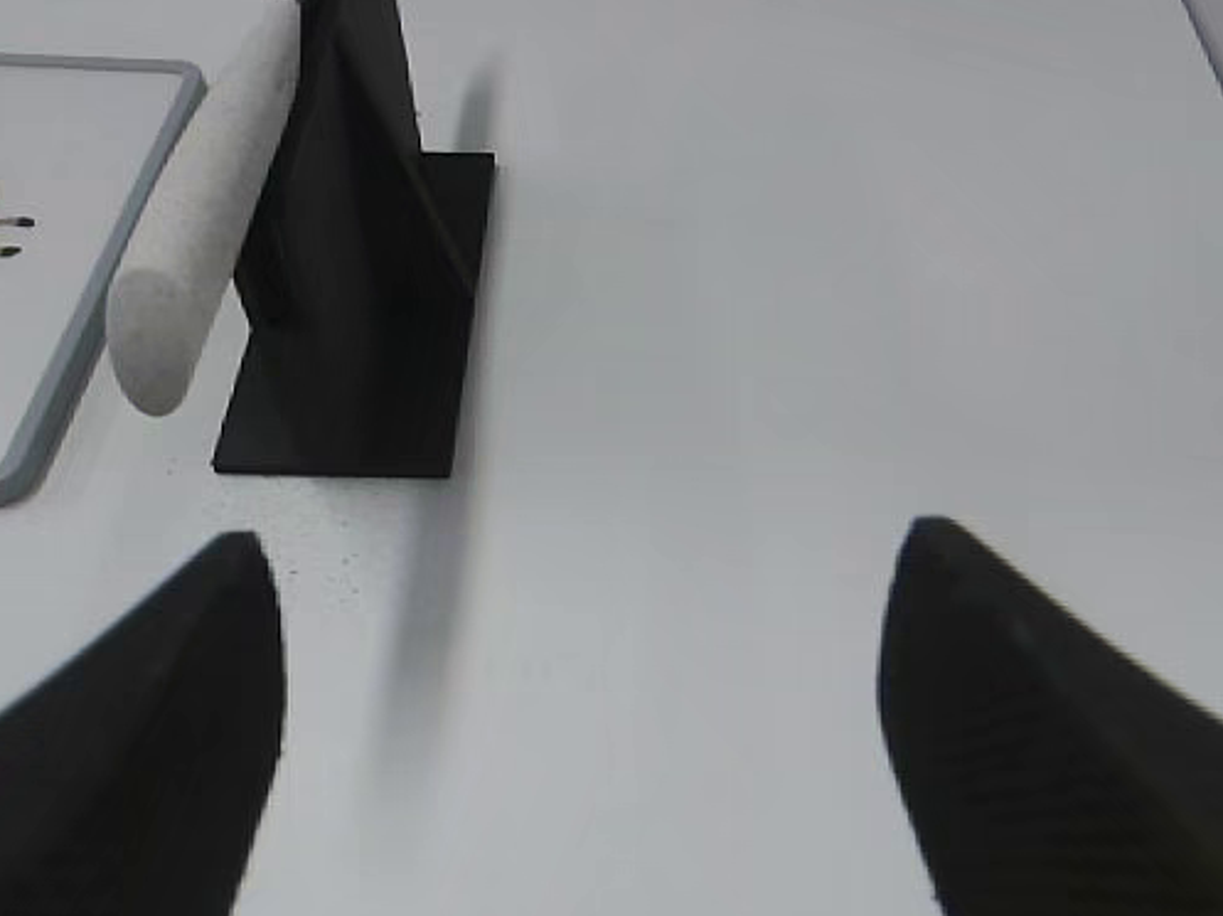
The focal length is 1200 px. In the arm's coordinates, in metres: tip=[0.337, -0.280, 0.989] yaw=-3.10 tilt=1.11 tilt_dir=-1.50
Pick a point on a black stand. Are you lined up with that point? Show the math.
Black stand: pixel (358, 269)
Where the gripper would land if it went straight down: below the image
Gap right in the image: about -0.080 m
Gap up in the image: about 0.218 m
Image right, in the arm's axes = (cos(yaw), sin(yaw)) = (cos(-3.10), sin(-3.10)) = (-0.999, -0.042)
Image up, in the arm's axes = (-sin(yaw), cos(yaw)) = (0.042, -0.999)
Move = gap right * image right + gap up * image up = -0.080 * (-0.999, -0.042) + 0.218 * (0.042, -0.999) = (0.089, -0.214) m
New position = tip + move = (0.337, -0.280) + (0.089, -0.214) = (0.426, -0.494) m
Distance to move = sqrt(0.089^2 + (-0.214)^2) = 0.232 m
Lined up (within 0.02 m)? 0.232 >= 0.02, so no
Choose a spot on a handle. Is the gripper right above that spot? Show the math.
Handle: pixel (183, 254)
Where the gripper would land if it went straight down: below the image
Gap right in the image: about -0.087 m
Gap up in the image: about 0.127 m
Image right, in the arm's axes = (cos(yaw), sin(yaw)) = (cos(-3.10), sin(-3.10)) = (-0.999, -0.042)
Image up, in the arm's axes = (-sin(yaw), cos(yaw)) = (0.042, -0.999)
Move = gap right * image right + gap up * image up = -0.087 * (-0.999, -0.042) + 0.127 * (0.042, -0.999) = (0.092, -0.123) m
New position = tip + move = (0.337, -0.280) + (0.092, -0.123) = (0.429, -0.403) m
Distance to move = sqrt(0.092^2 + (-0.123)^2) = 0.154 m
Lined up (within 0.02 m)? 0.154 >= 0.02, so no
